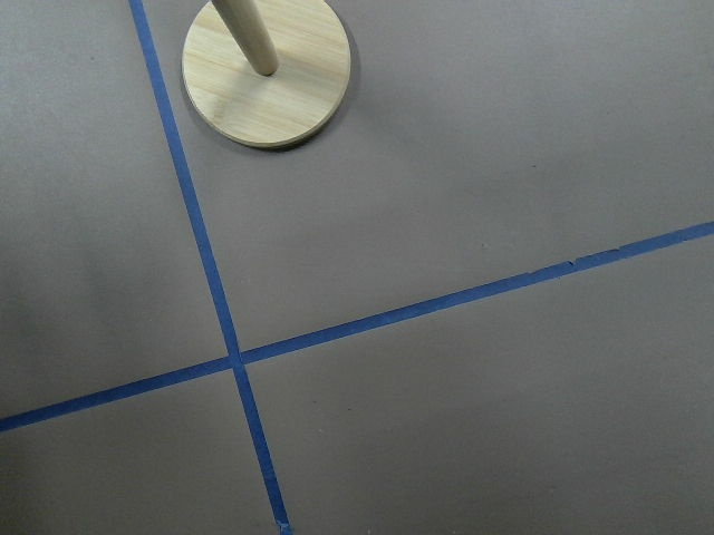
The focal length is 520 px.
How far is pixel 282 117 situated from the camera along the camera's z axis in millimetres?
382

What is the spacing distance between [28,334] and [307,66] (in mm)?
294

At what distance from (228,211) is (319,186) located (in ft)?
0.24

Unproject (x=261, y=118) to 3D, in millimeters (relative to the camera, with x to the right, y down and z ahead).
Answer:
(-71, -112, 383)

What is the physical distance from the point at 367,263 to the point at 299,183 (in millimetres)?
80

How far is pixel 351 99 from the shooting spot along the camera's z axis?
39.1cm

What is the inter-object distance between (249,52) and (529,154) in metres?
0.21

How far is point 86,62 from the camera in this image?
395 mm

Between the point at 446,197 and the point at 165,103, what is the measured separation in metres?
0.23

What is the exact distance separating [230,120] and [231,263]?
106 millimetres

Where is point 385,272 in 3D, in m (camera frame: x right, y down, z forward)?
(0.021, 0.001, 0.391)

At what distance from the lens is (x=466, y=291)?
1.277ft

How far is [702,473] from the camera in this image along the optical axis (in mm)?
386

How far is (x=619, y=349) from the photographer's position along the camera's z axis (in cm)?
38.7

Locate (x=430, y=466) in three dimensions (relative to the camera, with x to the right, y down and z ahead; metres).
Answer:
(0.055, 0.148, 0.391)

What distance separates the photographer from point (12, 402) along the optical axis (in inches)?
15.64

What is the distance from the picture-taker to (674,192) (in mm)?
385

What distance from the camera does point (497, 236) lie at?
38.9 centimetres
